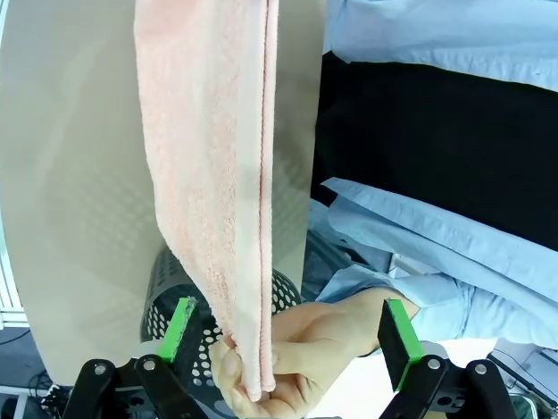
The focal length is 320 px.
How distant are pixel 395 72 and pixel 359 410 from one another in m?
1.055

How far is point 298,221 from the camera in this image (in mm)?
646

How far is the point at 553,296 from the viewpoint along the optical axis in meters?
0.282

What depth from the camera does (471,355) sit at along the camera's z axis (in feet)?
3.872

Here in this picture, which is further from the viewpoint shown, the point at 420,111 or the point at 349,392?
the point at 349,392

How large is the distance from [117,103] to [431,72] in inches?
19.18

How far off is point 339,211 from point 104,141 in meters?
0.419

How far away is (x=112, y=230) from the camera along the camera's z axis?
1.678ft

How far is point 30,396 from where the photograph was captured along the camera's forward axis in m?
1.249

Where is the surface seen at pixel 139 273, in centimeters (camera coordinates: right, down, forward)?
(-25.6, 11.7, 54.9)

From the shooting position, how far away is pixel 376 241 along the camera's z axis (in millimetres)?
528

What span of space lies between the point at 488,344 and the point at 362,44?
1.482 metres

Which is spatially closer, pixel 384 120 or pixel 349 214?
pixel 384 120

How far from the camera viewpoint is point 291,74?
560mm

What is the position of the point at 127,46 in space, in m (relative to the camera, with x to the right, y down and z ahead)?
(-0.247, -0.266, 0.441)

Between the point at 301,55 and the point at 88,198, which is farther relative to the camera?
the point at 301,55

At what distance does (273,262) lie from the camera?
25.68 inches

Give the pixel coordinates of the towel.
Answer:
(209, 129)
